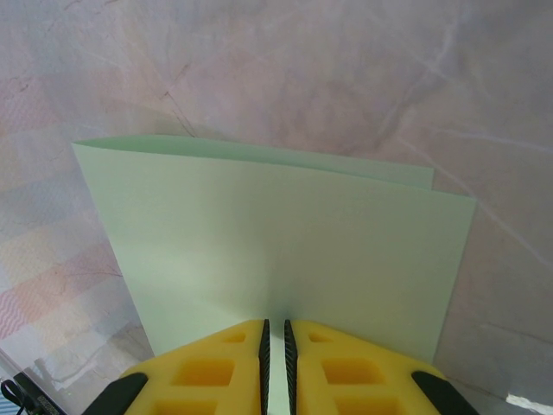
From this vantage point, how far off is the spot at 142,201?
approx. 9.5 cm
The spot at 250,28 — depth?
approx. 6.4 cm
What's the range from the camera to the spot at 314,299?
approx. 8.0 cm
